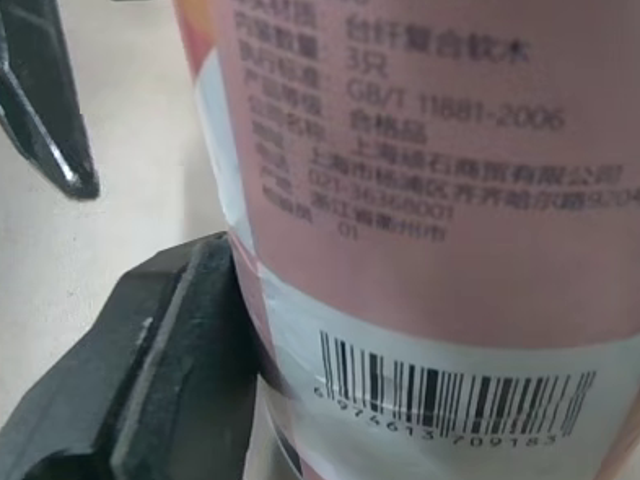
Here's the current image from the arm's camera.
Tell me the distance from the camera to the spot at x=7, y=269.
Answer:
About 125 millimeters.
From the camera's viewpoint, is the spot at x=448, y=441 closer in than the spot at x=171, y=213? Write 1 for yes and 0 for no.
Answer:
1
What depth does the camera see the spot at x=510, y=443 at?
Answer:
Looks like 64 millimeters.
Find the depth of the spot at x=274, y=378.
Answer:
Roughly 77 millimeters from the viewpoint.
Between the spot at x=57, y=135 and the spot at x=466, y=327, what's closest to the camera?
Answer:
The spot at x=466, y=327, it seems.
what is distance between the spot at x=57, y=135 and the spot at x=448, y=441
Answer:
Looks like 62 millimeters.
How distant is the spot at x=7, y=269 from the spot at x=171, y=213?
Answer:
Best guess: 30 millimeters.
